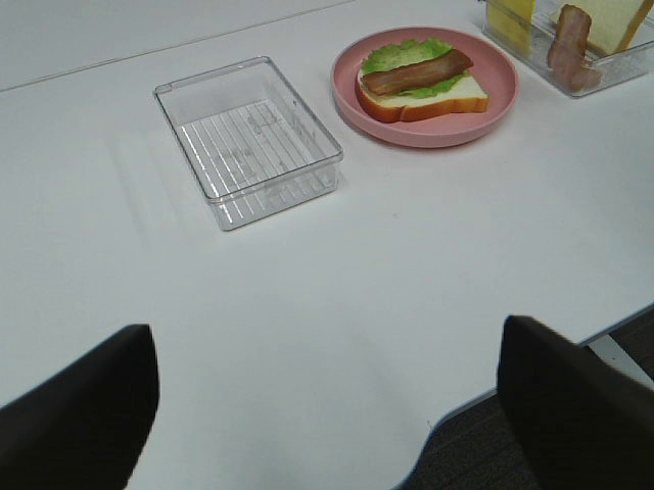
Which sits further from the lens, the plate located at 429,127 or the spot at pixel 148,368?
plate located at 429,127

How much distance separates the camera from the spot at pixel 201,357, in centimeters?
38.6

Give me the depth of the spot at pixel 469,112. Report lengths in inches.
22.3

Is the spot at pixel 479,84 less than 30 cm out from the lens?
no

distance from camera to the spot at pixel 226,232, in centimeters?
46.6

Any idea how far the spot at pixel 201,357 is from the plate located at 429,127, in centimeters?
33.9

